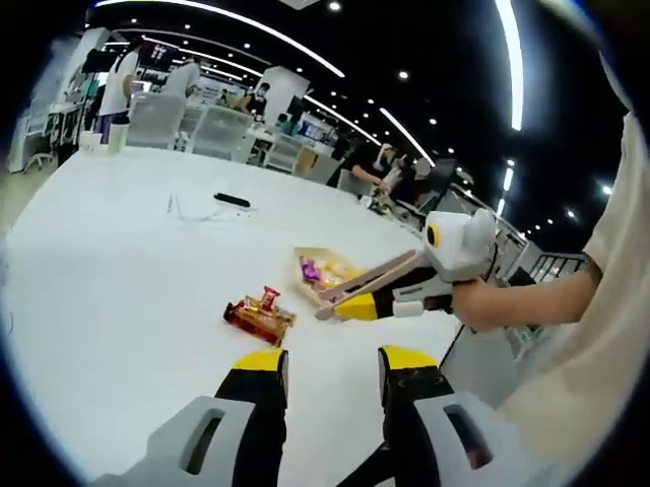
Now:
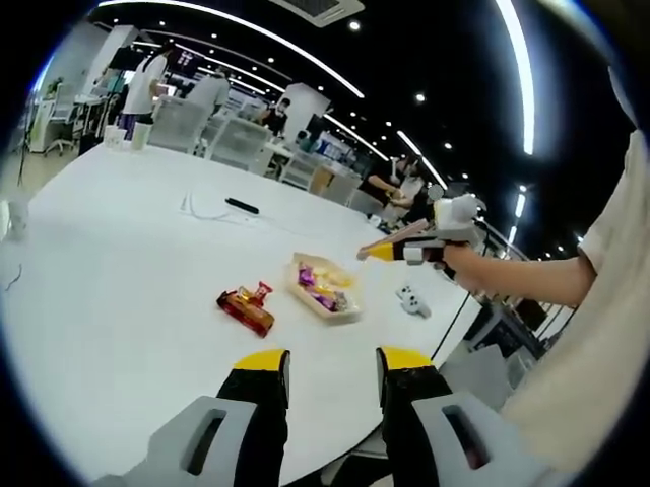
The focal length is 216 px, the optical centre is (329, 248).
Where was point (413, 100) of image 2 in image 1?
[396, 78]
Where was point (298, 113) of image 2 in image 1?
[277, 96]
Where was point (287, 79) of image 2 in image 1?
[265, 63]
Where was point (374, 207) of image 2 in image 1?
[363, 187]
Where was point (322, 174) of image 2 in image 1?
[306, 155]
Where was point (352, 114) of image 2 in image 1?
[333, 93]
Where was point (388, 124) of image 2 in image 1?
[370, 101]
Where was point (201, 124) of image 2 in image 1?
[179, 116]
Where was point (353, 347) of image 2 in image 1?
[366, 342]
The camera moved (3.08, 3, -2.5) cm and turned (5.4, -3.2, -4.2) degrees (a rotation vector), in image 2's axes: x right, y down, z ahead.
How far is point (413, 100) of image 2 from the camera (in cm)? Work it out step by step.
In image 1: (396, 78)
Lens distortion: too large to triangulate
Depth by eye ≈ 305.3 cm
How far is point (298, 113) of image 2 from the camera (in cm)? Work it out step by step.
In image 1: (277, 96)
Lens distortion: too large to triangulate
Depth by eye ≈ 444.3 cm
